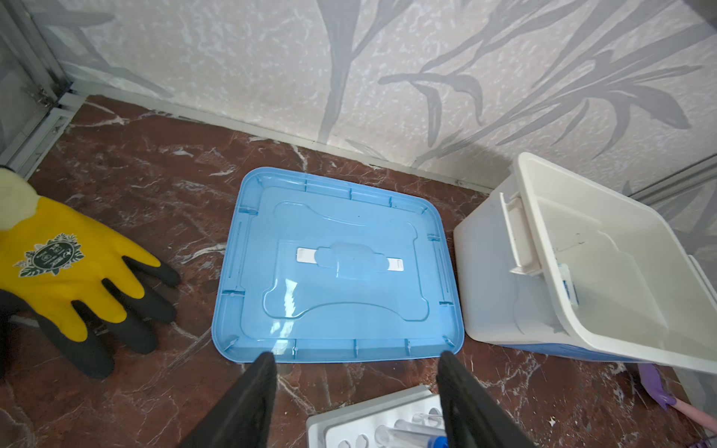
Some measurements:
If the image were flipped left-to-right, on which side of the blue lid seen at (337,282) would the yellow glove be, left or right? right
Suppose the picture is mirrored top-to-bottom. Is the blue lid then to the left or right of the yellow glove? right
